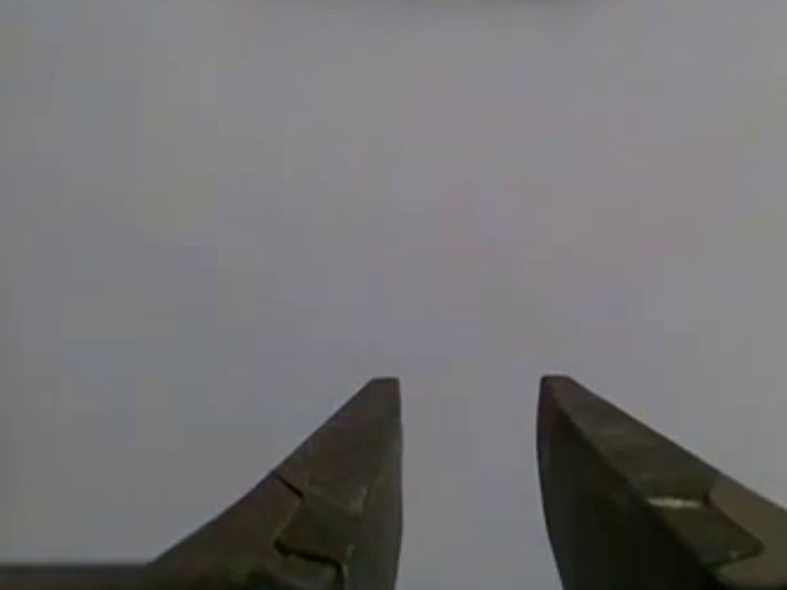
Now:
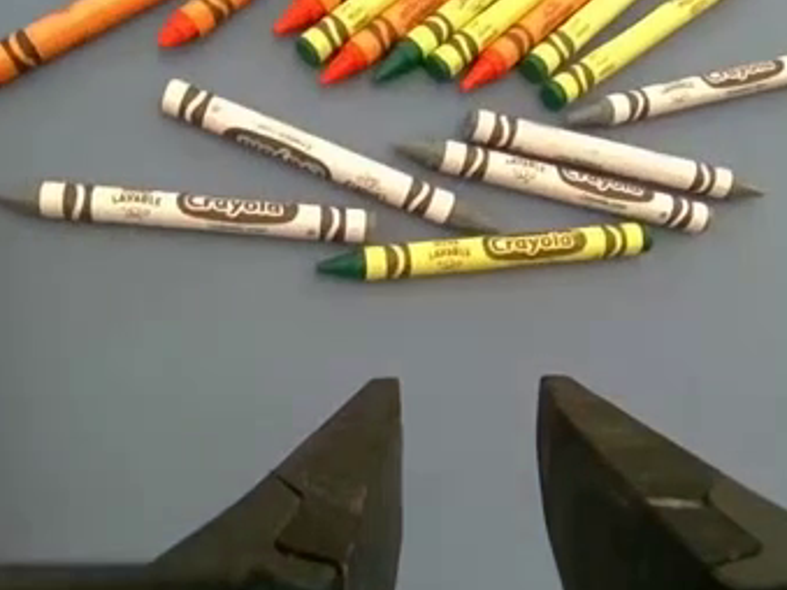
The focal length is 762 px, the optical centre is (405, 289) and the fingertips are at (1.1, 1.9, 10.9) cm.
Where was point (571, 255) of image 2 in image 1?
out of view
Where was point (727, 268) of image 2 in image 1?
[687, 18]
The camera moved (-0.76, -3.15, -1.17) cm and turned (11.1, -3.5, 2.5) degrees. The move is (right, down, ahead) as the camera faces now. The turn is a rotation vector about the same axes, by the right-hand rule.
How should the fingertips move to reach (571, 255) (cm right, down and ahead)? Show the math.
In image 1: out of view, so can't triangulate
Depth by eye ≈ 20.3 cm
Right of the camera = (x − centre x) × depth / focal length = (571 − 405) × 20.3 / 762 = 4.4 cm
Down from the camera = (y − centre y) × depth / focal length = (255 − 289) × 20.3 / 762 = -0.9 cm
Offset = (right, down, depth) − fingertips = (4.4, -0.9, 20.3) − (1.1, 1.9, 10.9) = (3.3, -2.8, 9.4) cm
Between the fingers? no
